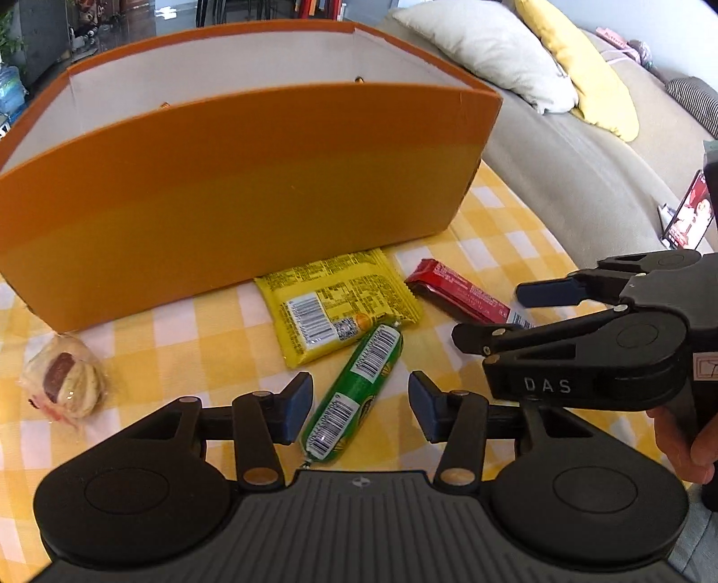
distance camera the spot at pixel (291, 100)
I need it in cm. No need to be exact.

~11 centimeters

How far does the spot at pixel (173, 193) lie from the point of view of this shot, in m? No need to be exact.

~0.12 meters

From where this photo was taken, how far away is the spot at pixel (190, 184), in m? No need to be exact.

~0.12 meters

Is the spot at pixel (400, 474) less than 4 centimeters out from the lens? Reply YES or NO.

NO

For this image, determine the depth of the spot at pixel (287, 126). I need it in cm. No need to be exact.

~12 centimeters

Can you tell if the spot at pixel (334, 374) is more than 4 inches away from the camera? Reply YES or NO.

YES

